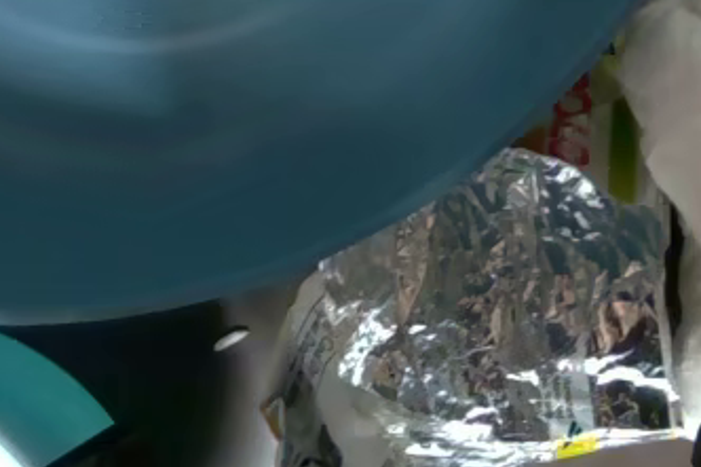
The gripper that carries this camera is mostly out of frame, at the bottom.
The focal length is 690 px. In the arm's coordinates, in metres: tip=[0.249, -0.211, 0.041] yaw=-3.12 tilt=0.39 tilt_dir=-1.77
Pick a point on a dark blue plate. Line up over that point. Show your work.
Dark blue plate: at (172, 45)
Going straight down, the gripper lands at: (402, 359)
Error right in the image ~ -0.046 m
Error up in the image ~ 0.064 m
Image right, in the arm's axes = (cos(yaw), sin(yaw)) = (cos(-3.12), sin(-3.12)) = (-1.000, -0.022)
Image up, in the arm's axes = (-sin(yaw), cos(yaw)) = (0.022, -1.000)
Move = error right * image right + error up * image up = -0.046 * (-1.000, -0.022) + 0.064 * (0.022, -1.000) = (0.047, -0.063) m
Target = tip + move = (0.249, -0.211) + (0.047, -0.063) = (0.296, -0.274) m
Length of the move = sqrt(0.047**2 + (-0.063)**2) = 0.079 m
Lined up before the move (within 0.02 m)? 0.079 >= 0.02, so no
